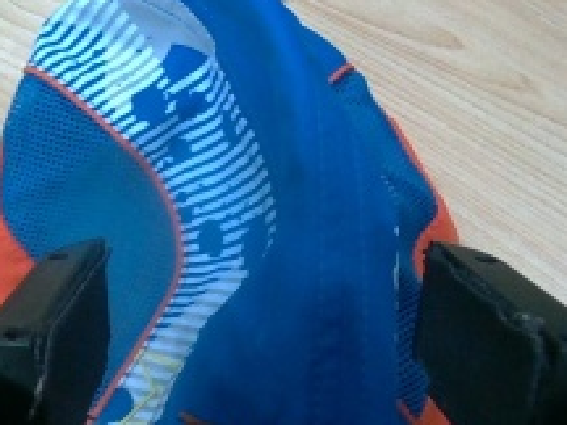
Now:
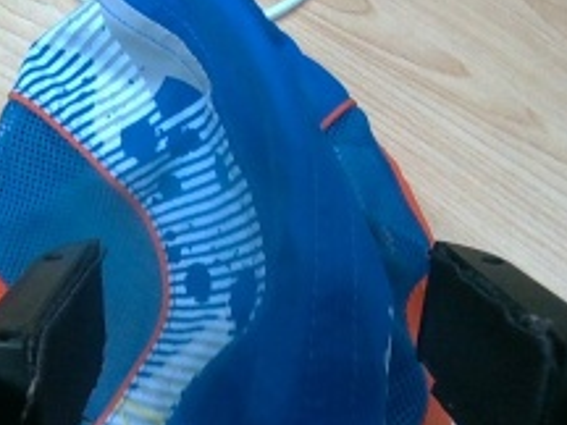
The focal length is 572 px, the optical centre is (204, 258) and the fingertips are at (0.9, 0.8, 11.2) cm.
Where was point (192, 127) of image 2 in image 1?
[198, 90]
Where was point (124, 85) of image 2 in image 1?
[133, 54]
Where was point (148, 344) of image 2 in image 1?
[164, 300]
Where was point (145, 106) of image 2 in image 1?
[154, 72]
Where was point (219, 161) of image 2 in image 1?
[226, 117]
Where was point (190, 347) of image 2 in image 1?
[205, 297]
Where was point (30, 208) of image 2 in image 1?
[47, 175]
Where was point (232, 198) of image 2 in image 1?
[240, 152]
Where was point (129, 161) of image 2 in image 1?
[140, 124]
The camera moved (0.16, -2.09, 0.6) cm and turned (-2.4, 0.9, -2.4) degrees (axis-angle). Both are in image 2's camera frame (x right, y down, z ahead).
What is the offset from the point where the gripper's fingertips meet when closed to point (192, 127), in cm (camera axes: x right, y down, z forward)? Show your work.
Same point in image 1: (198, 90)
Lens distortion: small
Corrected for the turn = (198, 90) rotated by (2.4, -0.9, 2.4) degrees = (197, 63)
Disparity in y = 63 - 127 = -64 px
Pixels from centre = 63 - 258 = -195 px
Depth = (focal length * move down - pixels from centre * move ahead) / disparity = (572 * (-2.09) - (-195) * 0.6) / (-64) = (-1195.48 - (-117)) / (-64) = -1078.48 / (-64) = 16.9 cm
Right of the camera = (x - centre x) * depth / focal length = (192 - 204) * 16.9 / 572 = -0.4 cm
Down from the camera = (y - centre y) * depth / focal length = (127 - 258) * 16.9 / 572 = -3.9 cm
From the fingertips = (right, down, depth) - fingertips = (-0.4, -3.9, 16.9) - (0.9, 0.8, 11.2) = (-1.3, -4.7, 5.7) cm
Would closing now pinch that exact spot? no
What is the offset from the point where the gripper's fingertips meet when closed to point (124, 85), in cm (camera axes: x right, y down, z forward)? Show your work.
Same point in image 1: (133, 54)
Lens distortion: small
Corrected for the turn = (133, 54) rotated by (2.4, -0.9, 2.4) degrees = (132, 23)
Disparity in y = 23 - 85 = -62 px
Pixels from centre = 23 - 258 = -235 px
Depth = (focal length * move down - pixels from centre * move ahead) / disparity = (572 * (-2.09) - (-235) * 0.6) / (-62) = (-1195.48 - (-141)) / (-62) = -1054.48 / (-62) = 17.0 cm
Right of the camera = (x - centre x) * depth / focal length = (124 - 204) * 17.0 / 572 = -2.4 cm
Down from the camera = (y - centre y) * depth / focal length = (85 - 258) * 17.0 / 572 = -5.1 cm
From the fingertips = (right, down, depth) - fingertips = (-2.4, -5.1, 17.0) - (0.9, 0.8, 11.2) = (-3.3, -5.9, 5.8) cm
Would closing now pinch that exact spot? no
